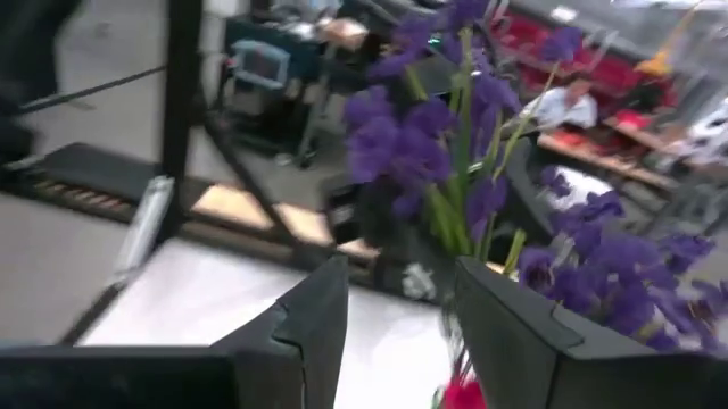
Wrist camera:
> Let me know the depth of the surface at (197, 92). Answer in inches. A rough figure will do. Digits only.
18
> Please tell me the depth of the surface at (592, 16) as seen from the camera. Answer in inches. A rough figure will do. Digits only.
159
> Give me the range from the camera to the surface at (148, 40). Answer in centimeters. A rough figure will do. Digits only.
404
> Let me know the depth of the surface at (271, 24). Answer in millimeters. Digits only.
2338
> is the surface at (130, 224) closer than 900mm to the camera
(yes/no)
Yes.
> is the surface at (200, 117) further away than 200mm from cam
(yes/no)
Yes.
